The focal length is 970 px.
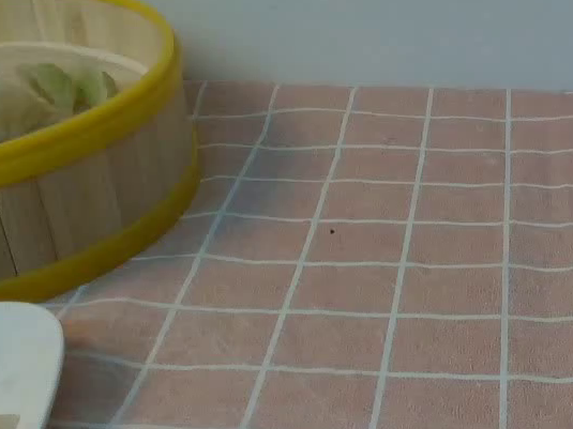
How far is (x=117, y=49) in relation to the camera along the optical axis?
59.4 cm

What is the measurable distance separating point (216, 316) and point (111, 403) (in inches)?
2.58

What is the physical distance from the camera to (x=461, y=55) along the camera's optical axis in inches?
23.85

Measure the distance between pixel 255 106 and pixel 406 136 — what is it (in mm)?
108

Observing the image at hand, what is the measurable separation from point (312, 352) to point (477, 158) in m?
0.190

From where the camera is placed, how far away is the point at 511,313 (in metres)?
0.406

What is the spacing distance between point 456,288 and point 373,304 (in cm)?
3.9

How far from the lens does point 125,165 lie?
466mm

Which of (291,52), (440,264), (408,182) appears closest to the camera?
(440,264)

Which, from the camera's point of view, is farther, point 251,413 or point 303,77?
point 303,77

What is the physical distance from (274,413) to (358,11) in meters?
0.315

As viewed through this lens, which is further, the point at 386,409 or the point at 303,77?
the point at 303,77

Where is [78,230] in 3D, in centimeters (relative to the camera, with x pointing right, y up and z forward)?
(-9.2, -0.8, 45.4)

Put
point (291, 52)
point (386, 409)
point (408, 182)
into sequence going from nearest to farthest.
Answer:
point (386, 409) < point (408, 182) < point (291, 52)

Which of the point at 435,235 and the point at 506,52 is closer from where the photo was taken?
the point at 435,235

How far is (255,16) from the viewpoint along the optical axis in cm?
62.2

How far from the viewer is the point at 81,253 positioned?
0.458 metres

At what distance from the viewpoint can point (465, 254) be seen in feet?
1.481

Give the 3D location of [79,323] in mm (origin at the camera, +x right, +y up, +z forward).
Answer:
(-88, -47, 431)

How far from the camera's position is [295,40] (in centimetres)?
62.5

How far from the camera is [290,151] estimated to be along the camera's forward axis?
567mm

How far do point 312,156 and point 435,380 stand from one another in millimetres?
214

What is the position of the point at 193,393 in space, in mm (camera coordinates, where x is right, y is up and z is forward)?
(-36, -70, 383)
